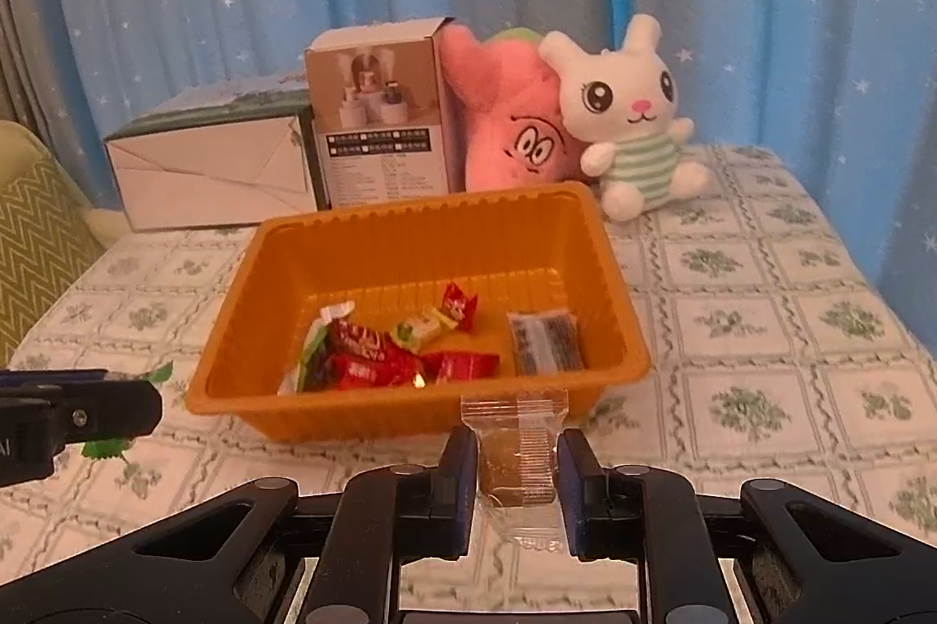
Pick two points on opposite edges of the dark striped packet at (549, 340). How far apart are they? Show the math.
Actual size ≈ 4.4 cm
Edge pixels: (513, 347), (578, 336)
Size in pixels = √((578 - 513)² + (347 - 336)²) = 66 px
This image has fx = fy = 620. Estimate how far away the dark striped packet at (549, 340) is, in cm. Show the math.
Depth = focal length × actual size / size in pixels = 620 × 4.4 / 66 = 41.3 cm
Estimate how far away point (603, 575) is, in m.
0.291
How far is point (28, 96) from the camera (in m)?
1.125
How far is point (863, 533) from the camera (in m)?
0.069
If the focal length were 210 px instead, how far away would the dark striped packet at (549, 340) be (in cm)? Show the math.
Depth = focal length × actual size / size in pixels = 210 × 4.4 / 66 = 14.0 cm
